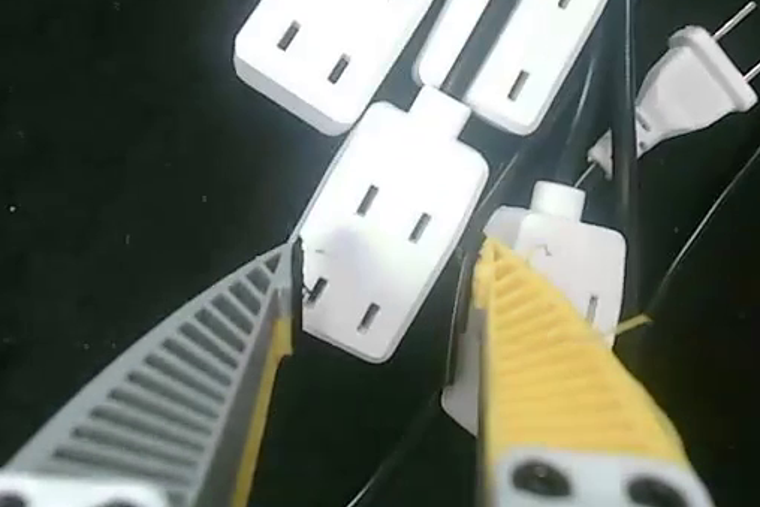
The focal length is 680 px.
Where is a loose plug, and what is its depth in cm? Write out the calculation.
Location: (693, 81)
Edges: (679, 30), (717, 120)
Size in pixels = sqrt((717 - 679)^2 + (120 - 30)^2) = 98 px
Physical size ≈ 2.4 cm
Depth = focal length * physical size / size in pixels = 680 * 2.4 / 98 = 16.7 cm
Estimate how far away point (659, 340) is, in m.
0.169
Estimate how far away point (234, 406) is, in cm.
9.1
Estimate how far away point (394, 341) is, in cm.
14.3
